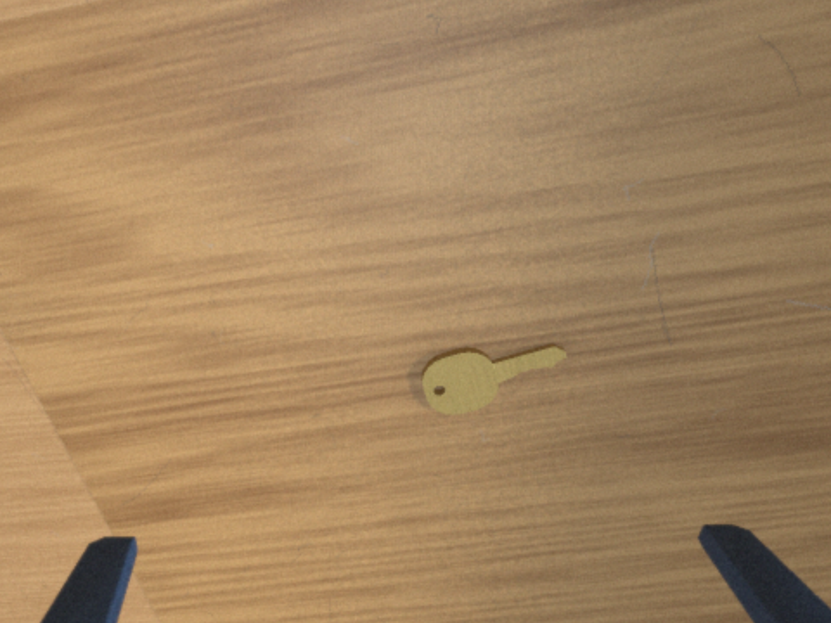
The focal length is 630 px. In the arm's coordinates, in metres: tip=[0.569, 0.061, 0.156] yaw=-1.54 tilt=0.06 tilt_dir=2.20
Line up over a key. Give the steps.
Key: pixel (478, 376)
Where the gripper would land: (389, 276)
Error right in the picture ~ 0.031 m
Error up in the picture ~ -0.033 m
Picture right, in the arm's axes = (cos(yaw), sin(yaw)) = (cos(-1.54), sin(-1.54)) = (0.031, -1.000)
Picture up, in the arm's axes = (-sin(yaw), cos(yaw)) = (1.000, 0.031)
Move = error right * picture right + error up * picture up = 0.031 * (0.031, -1.000) + (-0.033) * (1.000, 0.031) = (-0.032, -0.032) m
Goal = tip + move = (0.569, 0.061) + (-0.032, -0.032) = (0.537, 0.029) m
Length of the move = sqrt((-0.032)**2 + (-0.032)**2) = 0.045 m
Already lined up (within 0.02 m)? 0.045 >= 0.02, so no
